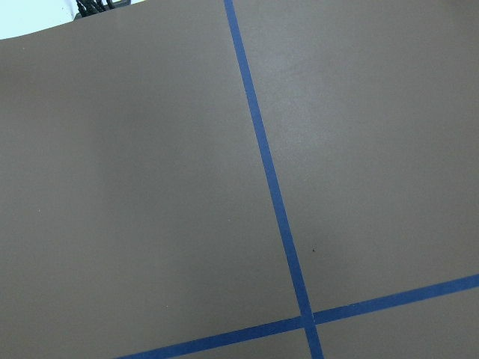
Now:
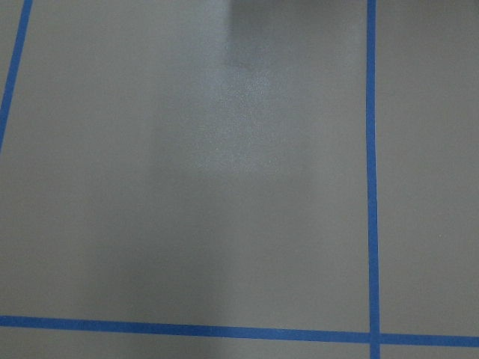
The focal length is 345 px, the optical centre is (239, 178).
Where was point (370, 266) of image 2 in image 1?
out of view
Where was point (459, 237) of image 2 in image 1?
out of view
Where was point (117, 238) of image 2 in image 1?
[425, 192]
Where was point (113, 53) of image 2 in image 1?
[330, 27]
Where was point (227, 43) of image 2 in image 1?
out of view
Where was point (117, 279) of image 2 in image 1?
[446, 233]
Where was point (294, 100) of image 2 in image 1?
out of view
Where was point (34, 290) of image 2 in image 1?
[365, 270]
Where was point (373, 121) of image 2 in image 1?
out of view
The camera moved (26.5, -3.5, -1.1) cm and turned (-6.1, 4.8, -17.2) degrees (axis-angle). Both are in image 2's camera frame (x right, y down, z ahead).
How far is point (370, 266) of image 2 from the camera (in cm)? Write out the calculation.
In image 1: out of view, so can't triangulate
Depth ~ 35.5 cm
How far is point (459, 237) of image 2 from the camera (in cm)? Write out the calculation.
In image 1: out of view, so can't triangulate
Depth ~ 36.3 cm
